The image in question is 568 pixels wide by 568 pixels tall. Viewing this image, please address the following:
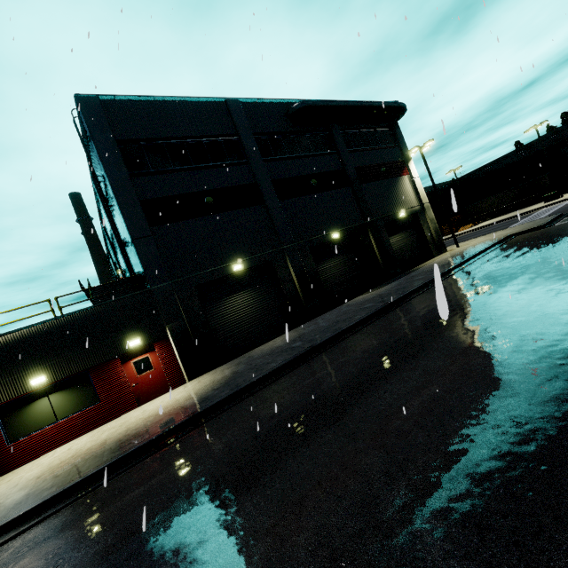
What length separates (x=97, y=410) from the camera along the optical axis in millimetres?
12070

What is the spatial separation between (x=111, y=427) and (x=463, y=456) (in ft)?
40.0

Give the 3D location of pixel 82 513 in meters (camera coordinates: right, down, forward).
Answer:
(-4.38, 5.00, 6.19)

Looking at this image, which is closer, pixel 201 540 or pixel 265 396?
pixel 201 540

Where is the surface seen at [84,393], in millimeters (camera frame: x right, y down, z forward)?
(-8468, 4658, 12070)

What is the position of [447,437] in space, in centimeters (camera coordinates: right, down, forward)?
(249, 233, 432)

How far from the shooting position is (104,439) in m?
9.90

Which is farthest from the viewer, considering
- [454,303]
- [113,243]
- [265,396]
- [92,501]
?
[113,243]

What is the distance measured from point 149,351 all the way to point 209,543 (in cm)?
1087

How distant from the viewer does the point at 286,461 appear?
5.24 metres

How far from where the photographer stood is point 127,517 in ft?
17.8

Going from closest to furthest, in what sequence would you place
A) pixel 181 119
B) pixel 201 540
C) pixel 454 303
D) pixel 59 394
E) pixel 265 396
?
pixel 201 540
pixel 265 396
pixel 454 303
pixel 59 394
pixel 181 119

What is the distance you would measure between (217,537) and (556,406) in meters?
5.24

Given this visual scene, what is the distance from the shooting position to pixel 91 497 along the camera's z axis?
6746 mm

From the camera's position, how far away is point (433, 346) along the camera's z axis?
7.72 metres

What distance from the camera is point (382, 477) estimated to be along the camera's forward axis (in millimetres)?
4043

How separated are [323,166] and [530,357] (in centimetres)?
1868

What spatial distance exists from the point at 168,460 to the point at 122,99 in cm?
1706

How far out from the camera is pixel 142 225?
14.1 m

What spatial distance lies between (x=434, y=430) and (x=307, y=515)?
2342mm

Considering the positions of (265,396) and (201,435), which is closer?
(201,435)

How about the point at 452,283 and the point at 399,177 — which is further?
the point at 399,177

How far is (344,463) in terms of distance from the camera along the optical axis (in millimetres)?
4609
